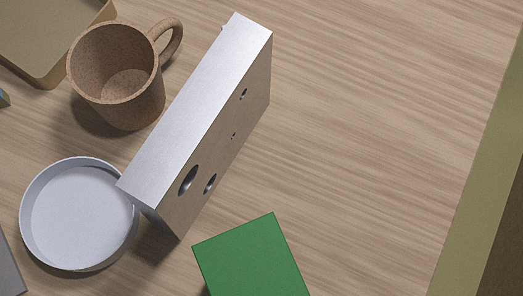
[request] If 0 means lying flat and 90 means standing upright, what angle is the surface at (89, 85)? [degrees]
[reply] 86
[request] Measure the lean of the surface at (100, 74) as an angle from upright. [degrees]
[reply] 4
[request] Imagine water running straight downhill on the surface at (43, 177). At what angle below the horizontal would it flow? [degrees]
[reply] 89
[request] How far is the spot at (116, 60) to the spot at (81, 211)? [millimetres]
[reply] 145
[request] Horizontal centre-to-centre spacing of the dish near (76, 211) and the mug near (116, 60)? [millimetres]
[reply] 122
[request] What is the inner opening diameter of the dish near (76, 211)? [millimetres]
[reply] 97
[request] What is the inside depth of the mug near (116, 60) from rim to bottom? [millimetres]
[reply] 79
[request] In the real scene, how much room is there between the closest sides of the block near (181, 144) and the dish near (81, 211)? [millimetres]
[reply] 10
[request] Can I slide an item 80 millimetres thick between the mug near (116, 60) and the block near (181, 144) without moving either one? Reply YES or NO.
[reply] NO
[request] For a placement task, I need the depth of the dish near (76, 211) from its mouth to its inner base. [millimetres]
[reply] 24
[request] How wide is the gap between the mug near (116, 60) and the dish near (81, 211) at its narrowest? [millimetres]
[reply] 37
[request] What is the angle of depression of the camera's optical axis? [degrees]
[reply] 73
